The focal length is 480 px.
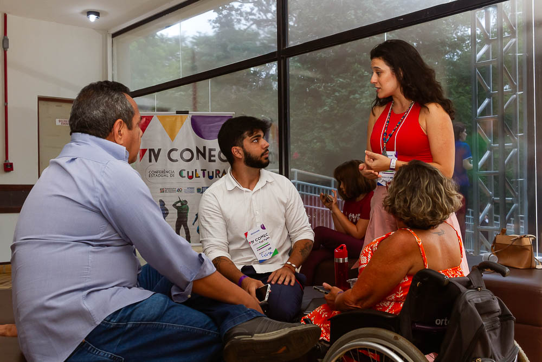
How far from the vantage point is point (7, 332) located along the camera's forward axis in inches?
67.7

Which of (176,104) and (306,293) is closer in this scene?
(306,293)

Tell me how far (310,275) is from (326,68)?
2.20m

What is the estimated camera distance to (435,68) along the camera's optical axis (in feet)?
11.9

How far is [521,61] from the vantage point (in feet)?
10.5

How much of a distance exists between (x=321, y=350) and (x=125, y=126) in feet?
3.56

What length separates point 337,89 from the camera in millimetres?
4398

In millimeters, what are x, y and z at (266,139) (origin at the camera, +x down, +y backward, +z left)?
(-420, -4859, 41)

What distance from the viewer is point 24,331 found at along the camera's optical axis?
4.33ft

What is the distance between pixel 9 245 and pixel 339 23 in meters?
4.87

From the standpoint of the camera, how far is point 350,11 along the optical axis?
4.26 m

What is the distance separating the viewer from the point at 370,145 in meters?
2.52

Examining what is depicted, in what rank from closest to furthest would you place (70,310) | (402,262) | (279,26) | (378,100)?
(70,310) → (402,262) → (378,100) → (279,26)

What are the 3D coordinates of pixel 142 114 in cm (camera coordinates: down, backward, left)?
(-68, -484, 130)

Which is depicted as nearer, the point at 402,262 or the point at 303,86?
the point at 402,262

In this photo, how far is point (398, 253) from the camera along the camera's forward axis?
1.57 m

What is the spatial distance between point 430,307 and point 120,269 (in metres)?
0.94

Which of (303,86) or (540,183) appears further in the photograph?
(303,86)

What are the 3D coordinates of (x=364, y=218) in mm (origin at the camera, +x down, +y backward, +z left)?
(258, -3240, -636)

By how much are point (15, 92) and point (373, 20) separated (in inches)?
190

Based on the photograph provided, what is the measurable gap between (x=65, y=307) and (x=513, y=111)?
3028 mm

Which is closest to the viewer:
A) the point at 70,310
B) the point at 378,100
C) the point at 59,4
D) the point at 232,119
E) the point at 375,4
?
the point at 70,310

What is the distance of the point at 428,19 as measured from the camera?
3617 mm
